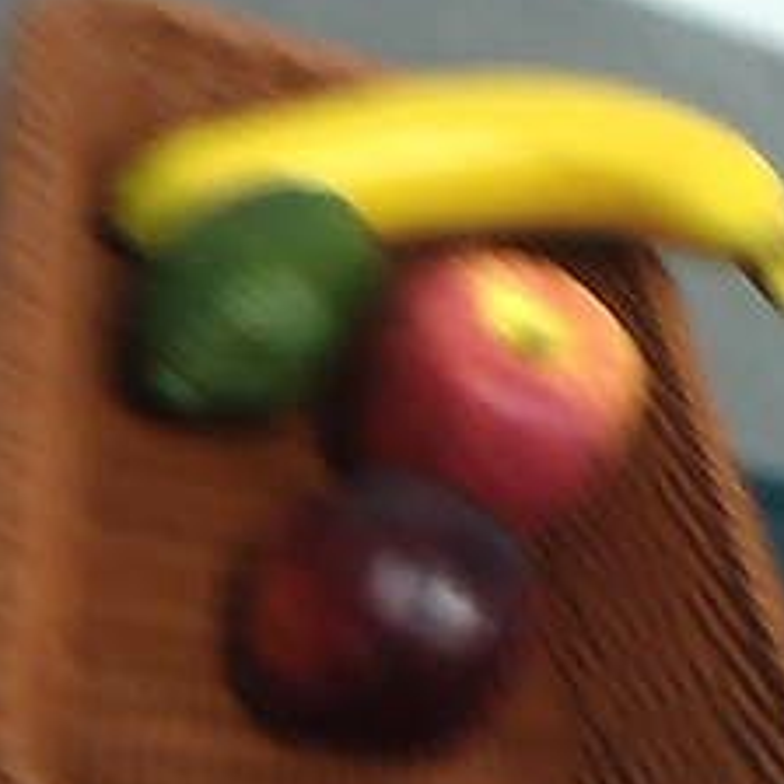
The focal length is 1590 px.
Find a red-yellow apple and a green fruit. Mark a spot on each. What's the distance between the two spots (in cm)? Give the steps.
Red-yellow apple: at (502, 397), depth ~ 37.5 cm
Green fruit: at (264, 292), depth ~ 38.2 cm
Gap across the image ~ 6.3 cm
Depth gap = 38.2 - 37.5 = 0.7 cm
Total distance = sqrt(gap across the image**2 + depth gap**2) = sqrt(6.3**2 + 0.7**2) = 6.3 cm
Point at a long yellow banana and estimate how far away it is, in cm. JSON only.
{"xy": [432, 152], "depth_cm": 44.0}
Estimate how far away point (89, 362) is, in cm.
40.0
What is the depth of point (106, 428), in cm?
39.3
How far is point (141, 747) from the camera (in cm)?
33.9
